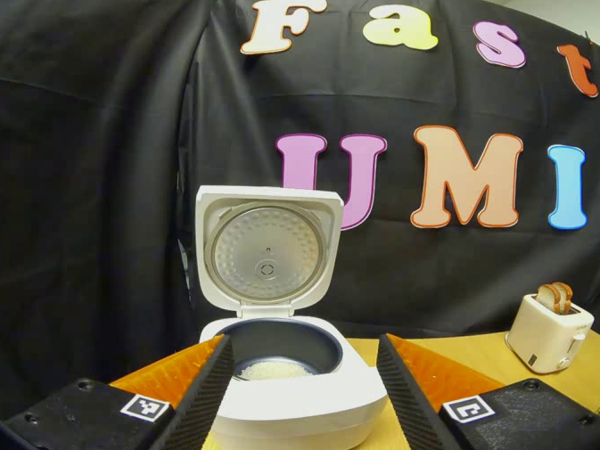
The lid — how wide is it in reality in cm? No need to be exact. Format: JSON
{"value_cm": 23}
